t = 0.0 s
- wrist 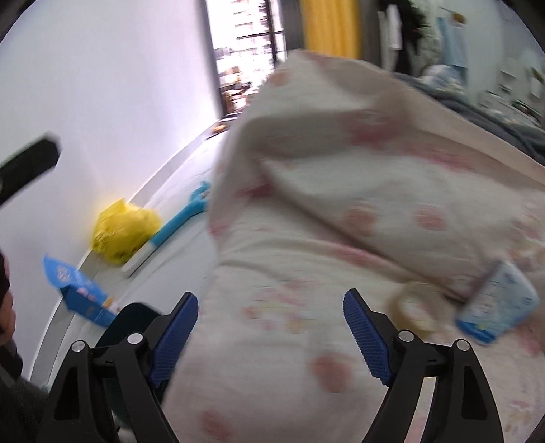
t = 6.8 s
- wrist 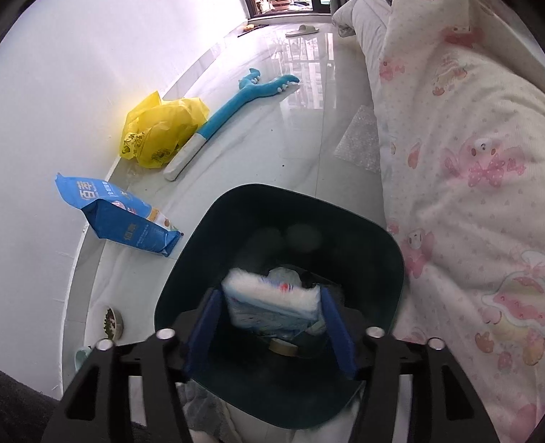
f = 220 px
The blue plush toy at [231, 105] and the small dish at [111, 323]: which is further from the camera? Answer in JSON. {"value": "blue plush toy"}
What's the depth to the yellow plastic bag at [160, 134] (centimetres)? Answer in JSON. {"value_cm": 60.6}
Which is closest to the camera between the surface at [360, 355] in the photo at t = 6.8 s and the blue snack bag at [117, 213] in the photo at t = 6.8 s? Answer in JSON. {"value": "surface at [360, 355] in the photo at t = 6.8 s"}
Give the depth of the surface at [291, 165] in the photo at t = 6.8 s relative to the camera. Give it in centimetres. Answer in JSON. {"value_cm": 60.1}
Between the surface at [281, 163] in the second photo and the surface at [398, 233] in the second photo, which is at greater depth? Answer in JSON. {"value": "surface at [281, 163] in the second photo"}
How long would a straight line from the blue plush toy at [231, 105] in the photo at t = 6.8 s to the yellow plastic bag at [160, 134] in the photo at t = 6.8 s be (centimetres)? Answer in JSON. {"value_cm": 28.8}
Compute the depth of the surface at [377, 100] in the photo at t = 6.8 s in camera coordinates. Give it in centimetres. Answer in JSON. {"value_cm": 34.9}
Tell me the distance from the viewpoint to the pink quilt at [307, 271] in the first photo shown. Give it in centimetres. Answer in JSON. {"value_cm": 18.4}
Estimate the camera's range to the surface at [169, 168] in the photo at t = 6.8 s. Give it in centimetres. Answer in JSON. {"value_cm": 64.9}
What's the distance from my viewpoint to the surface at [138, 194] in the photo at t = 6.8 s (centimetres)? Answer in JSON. {"value_cm": 68.5}
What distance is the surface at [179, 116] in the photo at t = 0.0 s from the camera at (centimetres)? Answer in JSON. {"value_cm": 140.6}
